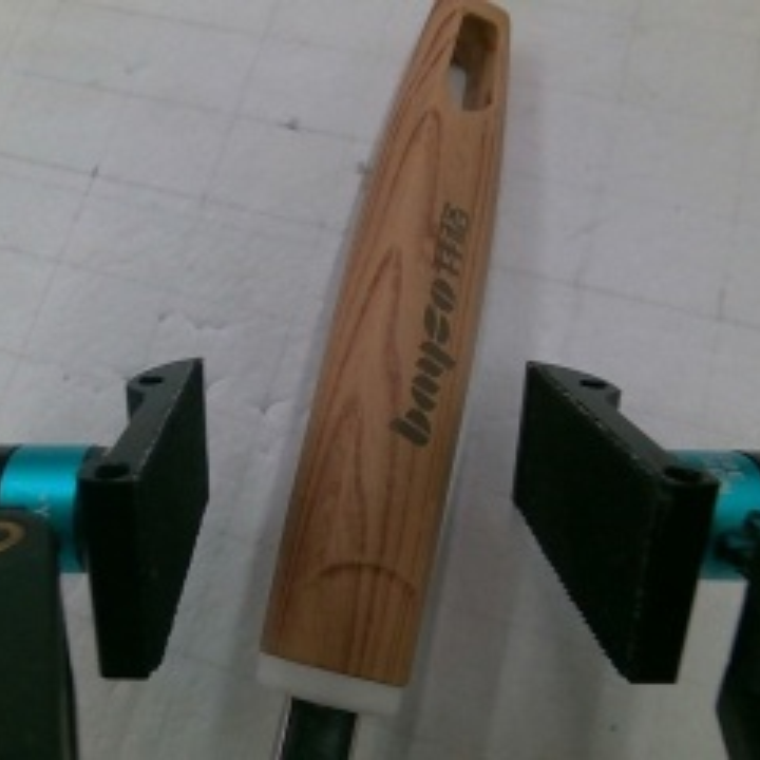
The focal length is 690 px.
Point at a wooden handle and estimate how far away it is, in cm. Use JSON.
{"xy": [378, 448], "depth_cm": 9.4}
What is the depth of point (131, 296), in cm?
13.0
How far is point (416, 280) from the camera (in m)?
0.103
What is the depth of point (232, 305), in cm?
12.7
